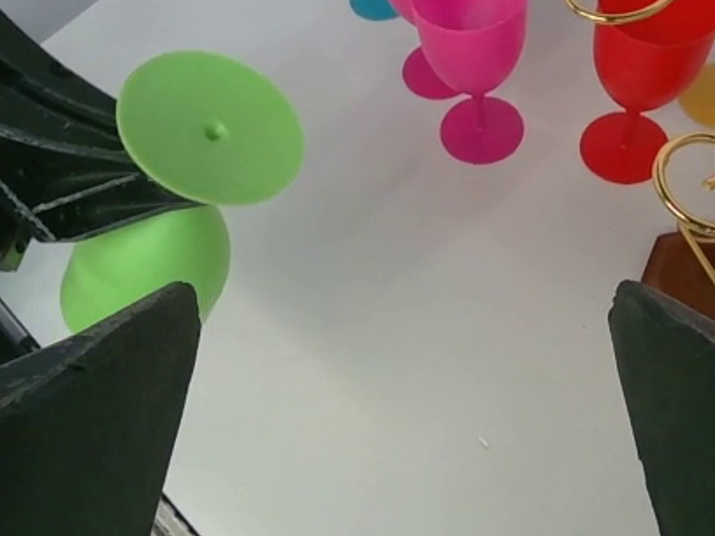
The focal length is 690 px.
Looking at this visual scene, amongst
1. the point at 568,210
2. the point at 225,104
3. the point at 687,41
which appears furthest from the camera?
the point at 568,210

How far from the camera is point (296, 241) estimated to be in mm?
592

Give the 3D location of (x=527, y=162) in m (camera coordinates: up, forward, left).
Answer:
(0.091, 0.578, -0.147)

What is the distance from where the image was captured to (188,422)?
1.777 feet

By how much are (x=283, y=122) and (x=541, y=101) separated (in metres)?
0.38

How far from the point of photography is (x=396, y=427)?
1.658ft

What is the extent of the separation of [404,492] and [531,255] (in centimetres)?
20.3

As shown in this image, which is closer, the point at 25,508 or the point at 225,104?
the point at 25,508

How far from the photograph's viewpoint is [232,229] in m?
0.61

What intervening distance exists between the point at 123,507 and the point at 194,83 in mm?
202

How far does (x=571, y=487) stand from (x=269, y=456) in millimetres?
215

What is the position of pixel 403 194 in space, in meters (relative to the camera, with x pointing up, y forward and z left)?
(0.064, 0.590, -0.040)

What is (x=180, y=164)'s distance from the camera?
0.862 feet

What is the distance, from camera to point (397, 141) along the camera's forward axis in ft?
2.02

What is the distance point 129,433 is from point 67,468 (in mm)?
20

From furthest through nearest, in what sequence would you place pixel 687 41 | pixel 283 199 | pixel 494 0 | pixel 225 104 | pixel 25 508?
pixel 283 199 → pixel 494 0 → pixel 687 41 → pixel 225 104 → pixel 25 508

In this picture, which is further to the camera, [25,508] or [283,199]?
[283,199]

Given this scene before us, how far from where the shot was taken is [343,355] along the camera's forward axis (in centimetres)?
53.8

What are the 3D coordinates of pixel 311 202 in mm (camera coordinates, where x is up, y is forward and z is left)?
(58, 606, 39)

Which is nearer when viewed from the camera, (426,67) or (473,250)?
(473,250)

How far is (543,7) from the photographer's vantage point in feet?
2.14

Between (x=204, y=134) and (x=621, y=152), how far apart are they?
1.329 ft

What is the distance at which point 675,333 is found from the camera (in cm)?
11.2
